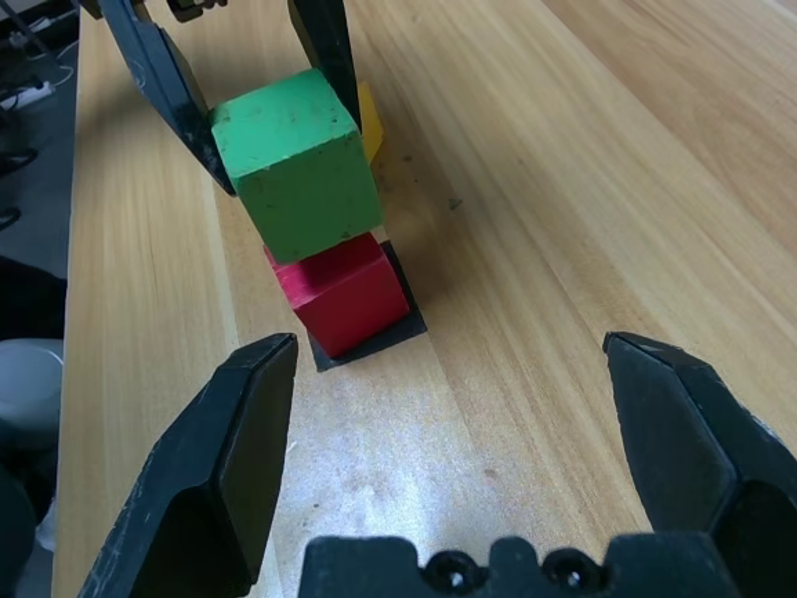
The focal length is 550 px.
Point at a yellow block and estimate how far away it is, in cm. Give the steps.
Position in the image: (372, 130)
Opposite edges: (368, 85), (375, 155)
Size in pixels = sqrt((375 - 368)^2 + (155 - 85)^2) = 70 px
True size ≈ 3.5 cm
Distance from the camera = focal length * true size / size in pixels = 550 * 3.5 / 70 = 27.5 cm
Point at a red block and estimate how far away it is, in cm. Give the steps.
Position in the image: (344, 293)
Opposite edges: (292, 306), (387, 258)
Size in pixels = sqrt((387 - 292)^2 + (306 - 258)^2) = 106 px
True size ≈ 4.0 cm
Distance from the camera = focal length * true size / size in pixels = 550 * 4.0 / 106 = 20.8 cm
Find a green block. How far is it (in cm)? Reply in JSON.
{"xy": [289, 141], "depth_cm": 16.4}
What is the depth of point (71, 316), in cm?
28.4
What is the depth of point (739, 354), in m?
0.19
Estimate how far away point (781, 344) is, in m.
0.19
